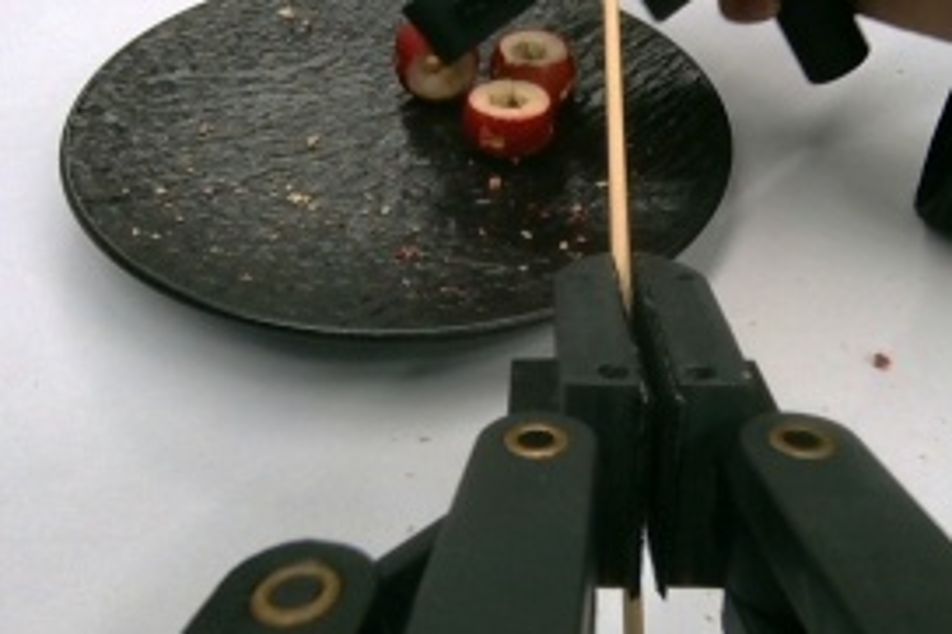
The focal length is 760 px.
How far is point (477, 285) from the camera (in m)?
0.20
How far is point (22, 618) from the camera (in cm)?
14.9
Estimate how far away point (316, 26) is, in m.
0.29
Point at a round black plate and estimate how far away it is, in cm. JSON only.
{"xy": [285, 194], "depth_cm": 22.9}
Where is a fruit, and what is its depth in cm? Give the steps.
Location: (505, 110)
Edges: (463, 119), (554, 119)
Apparent size = 554 - 463 = 91 px
Physical size ≈ 2.9 cm
Depth = focal length × physical size / apparent size = 760 × 2.9 / 91 = 24.2 cm
